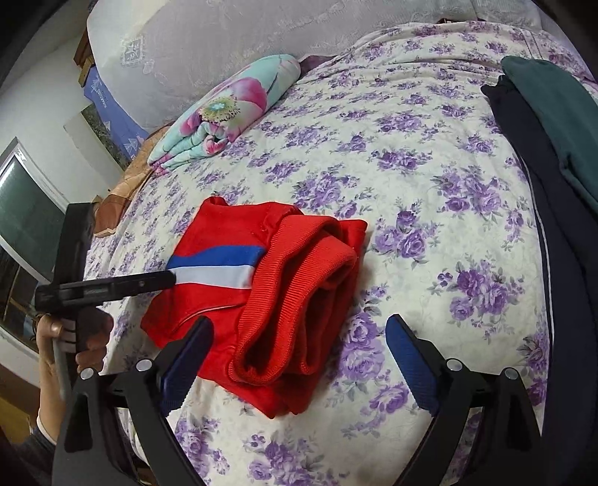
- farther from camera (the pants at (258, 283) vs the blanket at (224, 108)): The blanket.
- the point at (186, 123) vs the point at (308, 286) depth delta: 30.8cm.
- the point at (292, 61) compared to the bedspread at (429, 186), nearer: The bedspread at (429, 186).
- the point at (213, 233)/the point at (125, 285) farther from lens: The point at (213, 233).
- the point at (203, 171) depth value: 42.3cm.
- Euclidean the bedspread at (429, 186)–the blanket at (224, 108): 43.9cm.
